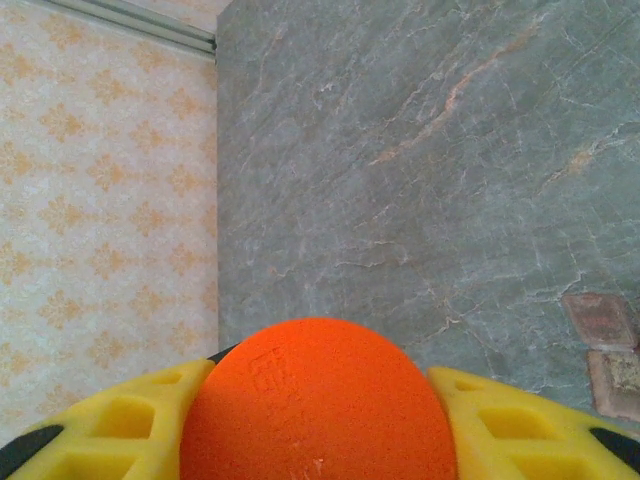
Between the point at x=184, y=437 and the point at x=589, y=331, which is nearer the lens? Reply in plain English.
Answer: That's the point at x=184, y=437.
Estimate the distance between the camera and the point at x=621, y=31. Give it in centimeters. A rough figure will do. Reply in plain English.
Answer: It's roughly 23 cm from the lens.
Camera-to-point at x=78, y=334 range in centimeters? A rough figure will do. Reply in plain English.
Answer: That's 60 cm.
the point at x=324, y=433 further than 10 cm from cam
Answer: no
